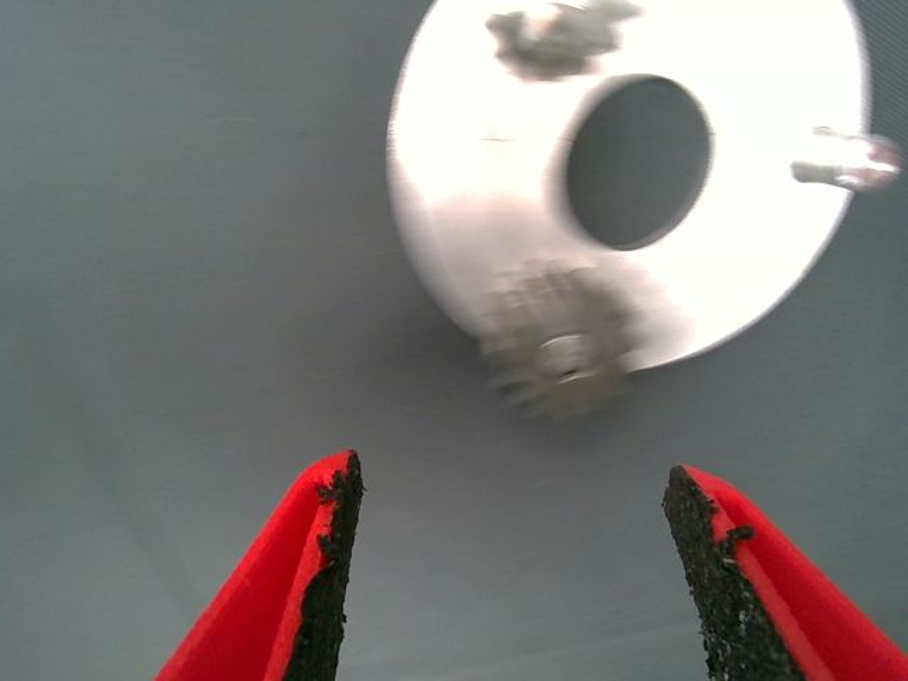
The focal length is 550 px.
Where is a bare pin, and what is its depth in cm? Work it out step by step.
Location: (851, 156)
Edges: (842, 187), (850, 135)
Size in the image = sqrt((850 - 842)^2 + (187 - 135)^2) = 53 px
Physical size ≈ 1.5 cm
Distance = focal length * physical size / size in the image = 550 * 1.5 / 53 = 15.6 cm
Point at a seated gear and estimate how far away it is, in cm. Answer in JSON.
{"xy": [559, 348], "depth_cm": 18.7}
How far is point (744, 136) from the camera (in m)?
0.167
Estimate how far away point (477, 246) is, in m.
0.174
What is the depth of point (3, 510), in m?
0.208
